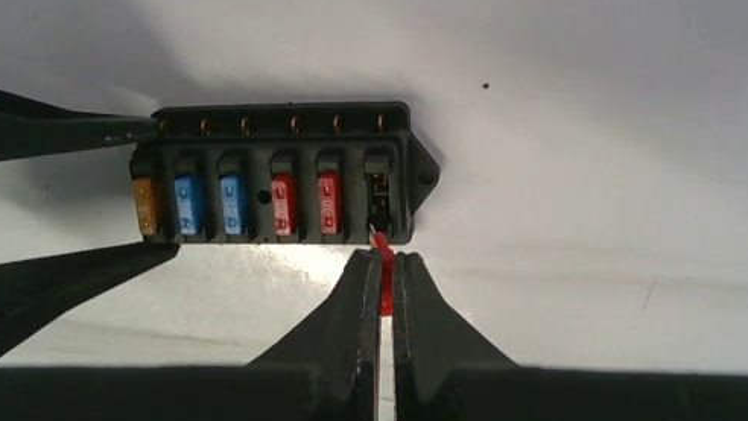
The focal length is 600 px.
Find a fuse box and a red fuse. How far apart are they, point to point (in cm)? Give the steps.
Fuse box: at (291, 172), depth ~ 18.8 cm
Red fuse: at (330, 208), depth ~ 18.9 cm
Difference across the image ~ 1.7 cm
Depth difference = 18.9 - 18.8 = 0.1 cm
Distance = sqrt(difference across the image**2 + depth difference**2) = sqrt(1.7**2 + 0.1**2) = 1.7 cm
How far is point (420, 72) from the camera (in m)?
0.21
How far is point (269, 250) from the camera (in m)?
0.24
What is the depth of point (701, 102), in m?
0.20
